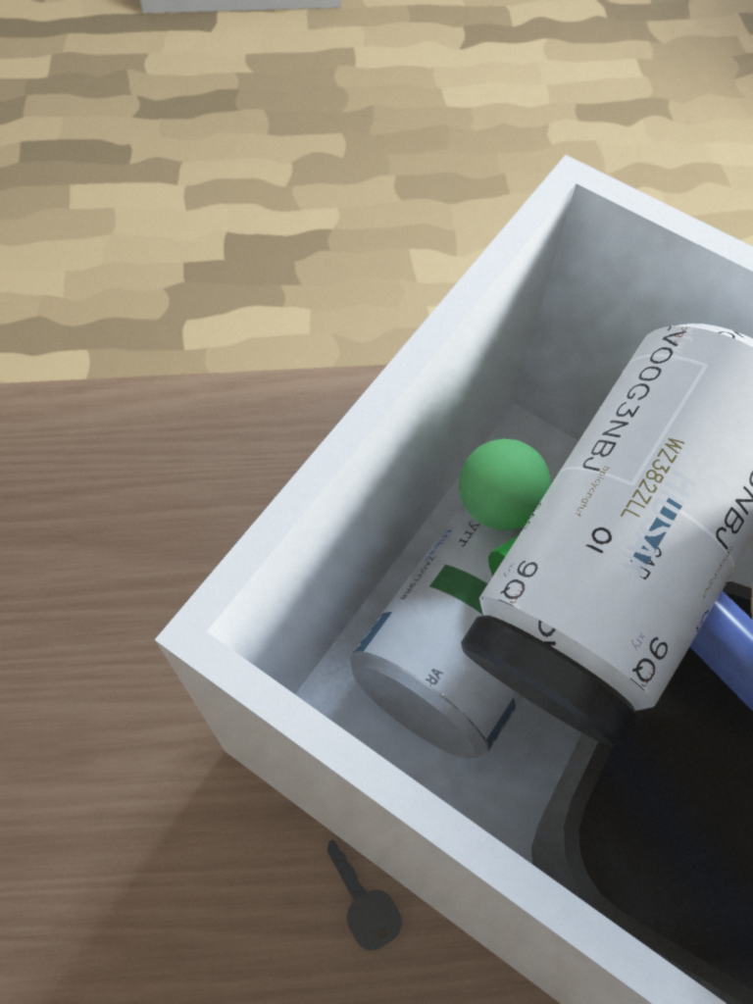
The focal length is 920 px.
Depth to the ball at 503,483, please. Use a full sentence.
In camera coordinates, the ball at 503,483 has a depth of 38 cm.
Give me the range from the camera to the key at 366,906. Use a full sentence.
The key at 366,906 sits 41 cm from the camera.
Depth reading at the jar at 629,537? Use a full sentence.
From where the picture was taken, the jar at 629,537 is about 31 cm away.
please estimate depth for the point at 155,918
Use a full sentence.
The point at 155,918 sits 41 cm from the camera.
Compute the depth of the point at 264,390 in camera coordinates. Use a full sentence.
The distance from the camera to the point at 264,390 is 53 cm.
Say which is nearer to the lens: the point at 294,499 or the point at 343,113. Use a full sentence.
Weighing the point at 294,499 against the point at 343,113 for camera distance, the nearer is the point at 294,499.
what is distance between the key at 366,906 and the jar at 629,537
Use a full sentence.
distance from the key at 366,906 to the jar at 629,537 is roughly 21 cm
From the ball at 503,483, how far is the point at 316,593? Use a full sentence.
The Euclidean distance from the ball at 503,483 to the point at 316,593 measures 9 cm.
